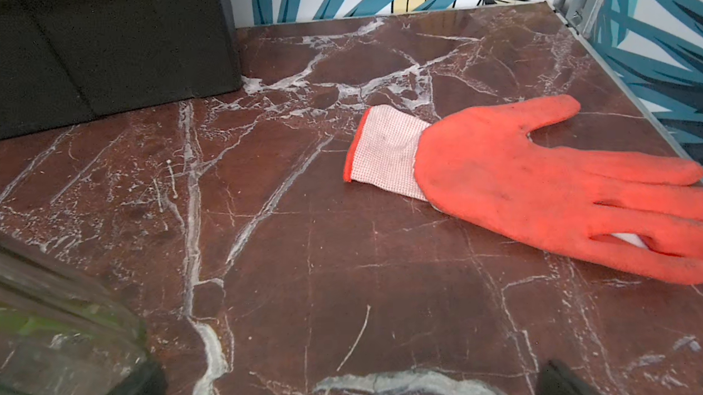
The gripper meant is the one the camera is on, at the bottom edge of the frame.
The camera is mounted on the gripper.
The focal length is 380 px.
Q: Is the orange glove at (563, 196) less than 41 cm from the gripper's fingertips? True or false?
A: True.
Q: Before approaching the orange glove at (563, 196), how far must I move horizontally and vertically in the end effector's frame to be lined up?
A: Right 12.9 cm, down 3.0 cm.
